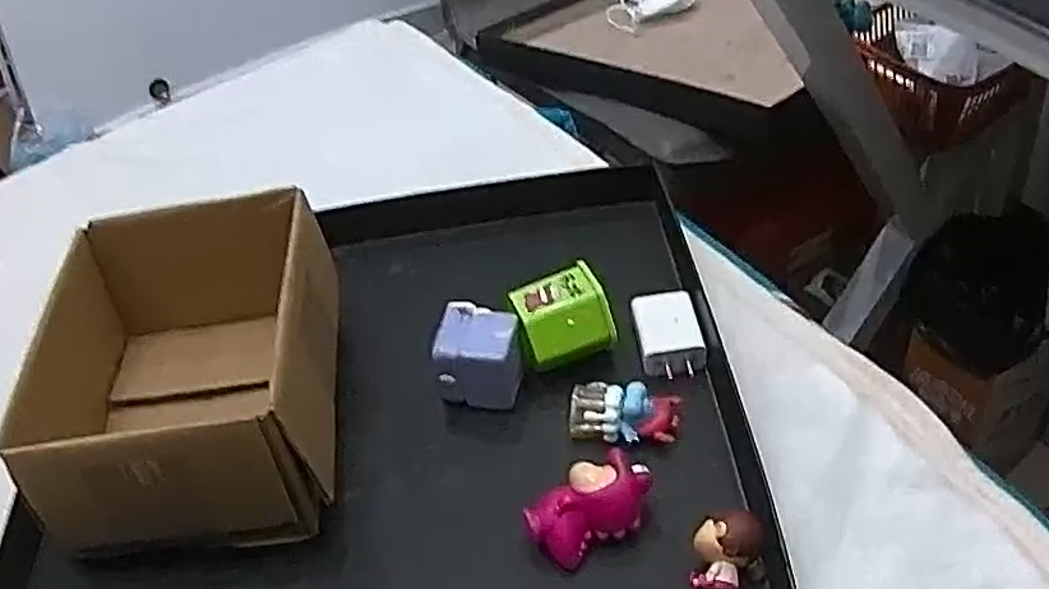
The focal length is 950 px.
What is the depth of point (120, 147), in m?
0.788
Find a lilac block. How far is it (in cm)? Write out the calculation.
Location: (475, 353)
Opposite edges: (468, 406), (490, 308)
Size in pixels = √((490 - 468)² + (406 - 308)²) = 100 px
Real size ≈ 5.3 cm
Depth = focal length × real size / size in pixels = 950 × 5.3 / 100 = 50.4 cm
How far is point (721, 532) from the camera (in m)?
0.409
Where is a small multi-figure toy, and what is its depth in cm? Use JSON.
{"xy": [627, 412], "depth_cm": 47.5}
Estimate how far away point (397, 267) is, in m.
0.602
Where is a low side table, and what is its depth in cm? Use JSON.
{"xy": [685, 22], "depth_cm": 89.3}
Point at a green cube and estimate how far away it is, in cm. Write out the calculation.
Location: (565, 312)
Opposite edges: (546, 273), (580, 360)
Size in pixels = √((580 - 546)² + (360 - 273)²) = 93 px
Real size ≈ 5.0 cm
Depth = focal length × real size / size in pixels = 950 × 5.0 / 93 = 51.1 cm
